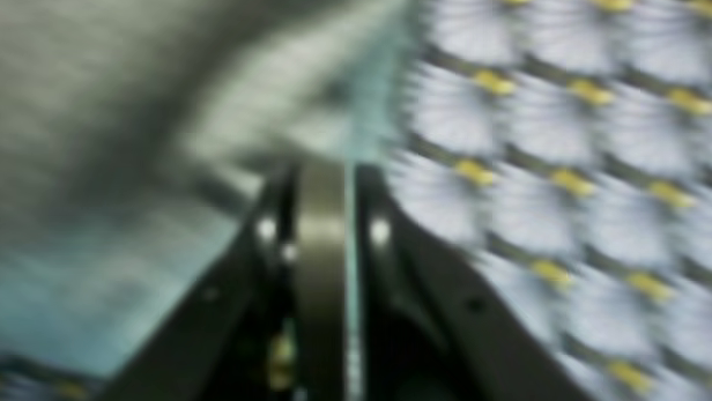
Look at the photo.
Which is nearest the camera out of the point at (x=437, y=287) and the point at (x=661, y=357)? The point at (x=437, y=287)
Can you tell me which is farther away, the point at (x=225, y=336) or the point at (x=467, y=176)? The point at (x=467, y=176)
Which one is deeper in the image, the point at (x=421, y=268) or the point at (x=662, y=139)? The point at (x=662, y=139)
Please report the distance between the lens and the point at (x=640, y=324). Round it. ~18cm
